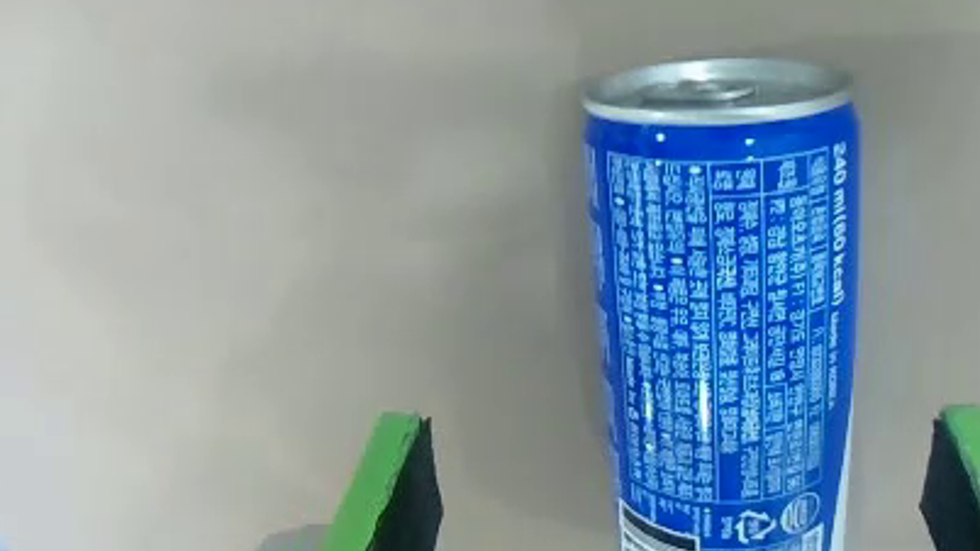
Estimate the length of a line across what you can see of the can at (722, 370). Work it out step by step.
True size ~ 4.8 cm
Endpoints: (605, 370), (852, 370)
Size in pixels = 852 - 605 = 247 px
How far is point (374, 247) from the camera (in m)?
0.210
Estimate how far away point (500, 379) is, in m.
0.216
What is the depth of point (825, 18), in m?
0.178
